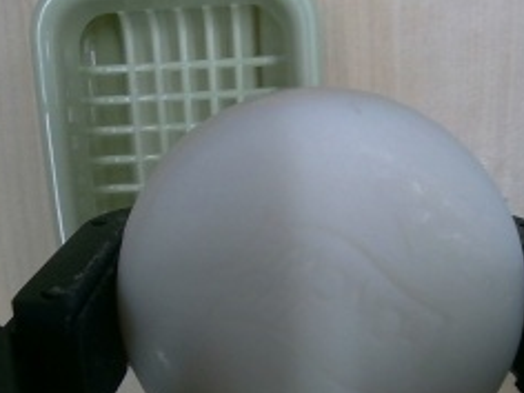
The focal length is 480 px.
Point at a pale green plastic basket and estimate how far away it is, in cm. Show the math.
Pixel: (167, 41)
Edge pixels: (41, 109), (318, 68)
Apparent span = sqrt((318 - 41)^2 + (109 - 68)^2) = 280 px
Physical span: about 8.4 cm
Distance from the camera = focal length * physical span / apparent span = 480 * 8.4 / 280 = 14.4 cm
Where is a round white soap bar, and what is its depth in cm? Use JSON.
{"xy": [320, 283], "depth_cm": 6.6}
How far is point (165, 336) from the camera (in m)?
0.07
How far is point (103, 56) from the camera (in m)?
0.15
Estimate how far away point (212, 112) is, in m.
0.16
